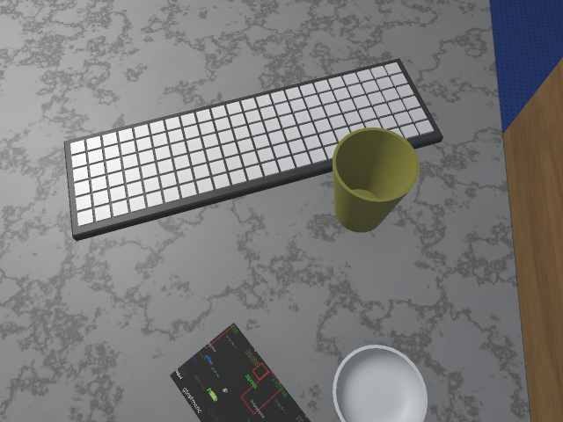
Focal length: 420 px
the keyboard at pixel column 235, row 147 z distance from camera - 0.490 meters
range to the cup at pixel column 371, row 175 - 0.452 meters
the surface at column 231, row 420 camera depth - 0.320 meters
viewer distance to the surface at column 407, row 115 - 0.503 meters
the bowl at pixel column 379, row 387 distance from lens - 0.390 meters
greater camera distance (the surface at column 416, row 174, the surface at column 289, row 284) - The surface at column 289, row 284
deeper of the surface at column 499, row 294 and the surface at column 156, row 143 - The surface at column 156, row 143
